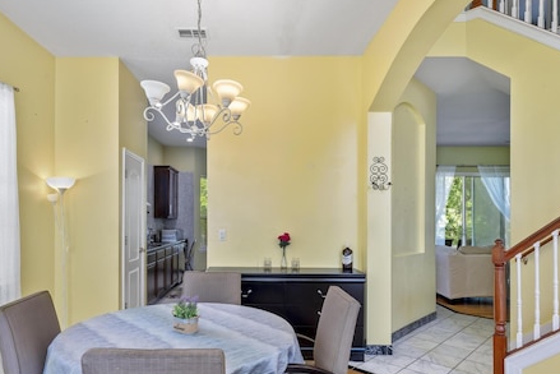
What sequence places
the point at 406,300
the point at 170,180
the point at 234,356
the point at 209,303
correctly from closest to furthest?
the point at 234,356 < the point at 209,303 < the point at 406,300 < the point at 170,180

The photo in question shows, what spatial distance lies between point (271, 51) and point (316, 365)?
2.99 metres

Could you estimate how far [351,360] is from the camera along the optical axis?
3.28 meters

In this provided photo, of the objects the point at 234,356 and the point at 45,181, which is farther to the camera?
the point at 45,181

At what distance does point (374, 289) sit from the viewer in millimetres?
3541

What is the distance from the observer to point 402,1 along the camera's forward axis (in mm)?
2847

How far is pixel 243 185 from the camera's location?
3757 mm

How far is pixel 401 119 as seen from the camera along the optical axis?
4.27 m

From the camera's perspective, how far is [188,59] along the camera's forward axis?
3.80m

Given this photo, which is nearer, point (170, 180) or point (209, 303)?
point (209, 303)

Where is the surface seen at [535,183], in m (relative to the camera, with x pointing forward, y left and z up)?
(3.39, -2.29, 0.02)

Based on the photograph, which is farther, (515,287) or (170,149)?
(170,149)

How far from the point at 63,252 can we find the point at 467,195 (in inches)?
301

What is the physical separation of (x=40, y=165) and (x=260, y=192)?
224 centimetres

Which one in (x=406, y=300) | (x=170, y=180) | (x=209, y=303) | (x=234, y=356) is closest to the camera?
(x=234, y=356)

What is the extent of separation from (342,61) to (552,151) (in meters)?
2.10

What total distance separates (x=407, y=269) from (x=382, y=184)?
123 cm

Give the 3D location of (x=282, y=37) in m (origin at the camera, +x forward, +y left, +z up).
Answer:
(3.42, 0.00, 1.39)

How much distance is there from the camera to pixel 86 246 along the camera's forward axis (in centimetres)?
352

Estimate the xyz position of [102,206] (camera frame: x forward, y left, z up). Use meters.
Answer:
(3.58, 1.91, -0.21)

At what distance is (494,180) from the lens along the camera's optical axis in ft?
25.4

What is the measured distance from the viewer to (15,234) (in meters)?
2.72

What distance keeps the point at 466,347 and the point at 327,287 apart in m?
1.70
